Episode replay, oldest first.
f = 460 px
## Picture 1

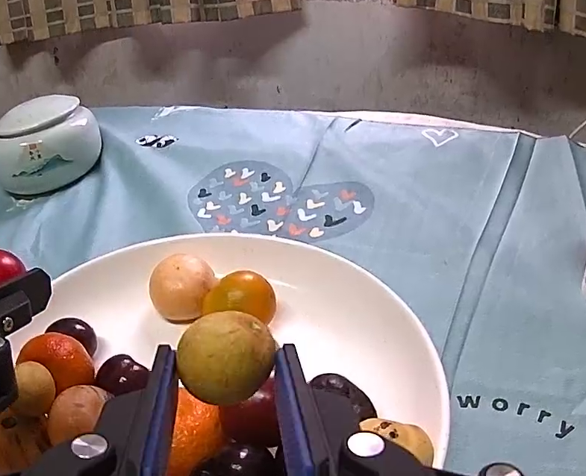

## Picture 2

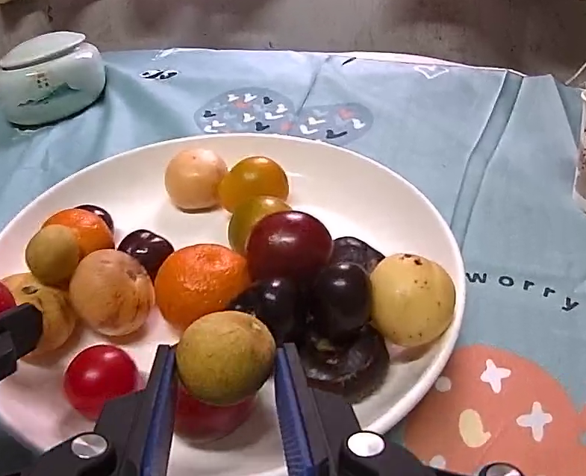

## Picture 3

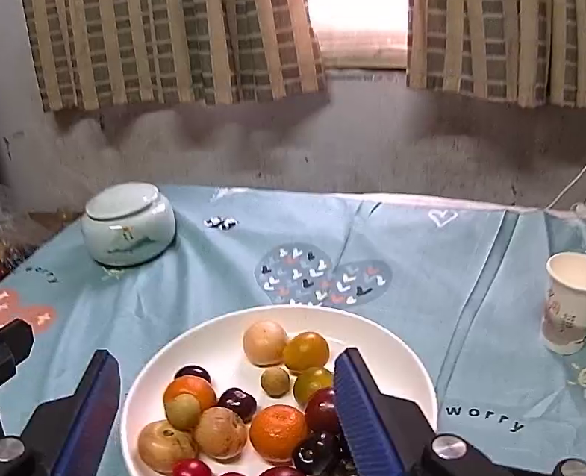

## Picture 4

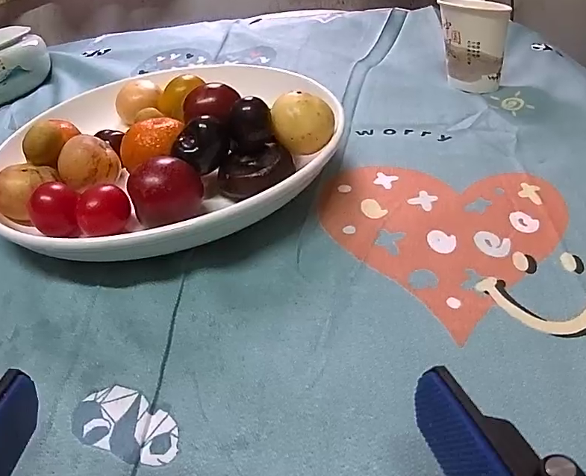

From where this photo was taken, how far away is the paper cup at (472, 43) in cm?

36.6 cm

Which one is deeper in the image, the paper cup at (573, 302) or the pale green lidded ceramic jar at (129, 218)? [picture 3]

the pale green lidded ceramic jar

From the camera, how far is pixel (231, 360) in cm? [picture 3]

43.4 cm

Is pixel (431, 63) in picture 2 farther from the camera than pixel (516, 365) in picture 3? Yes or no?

yes

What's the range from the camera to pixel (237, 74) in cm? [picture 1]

104.0 cm

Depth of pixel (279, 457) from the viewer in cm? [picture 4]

15.2 cm

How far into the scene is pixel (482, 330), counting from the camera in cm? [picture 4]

19.0 cm

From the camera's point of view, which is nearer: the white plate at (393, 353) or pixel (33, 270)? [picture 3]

the white plate at (393, 353)

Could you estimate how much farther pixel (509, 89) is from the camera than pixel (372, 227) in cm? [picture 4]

13.3 cm

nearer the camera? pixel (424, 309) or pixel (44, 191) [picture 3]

pixel (424, 309)

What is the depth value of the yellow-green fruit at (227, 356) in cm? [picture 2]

11.0 cm

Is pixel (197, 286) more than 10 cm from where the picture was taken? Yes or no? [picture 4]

yes

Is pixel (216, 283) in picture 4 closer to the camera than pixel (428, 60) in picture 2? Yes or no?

yes

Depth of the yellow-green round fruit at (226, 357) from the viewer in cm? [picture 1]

10.8 cm

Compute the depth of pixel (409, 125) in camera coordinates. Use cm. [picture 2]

39.7 cm

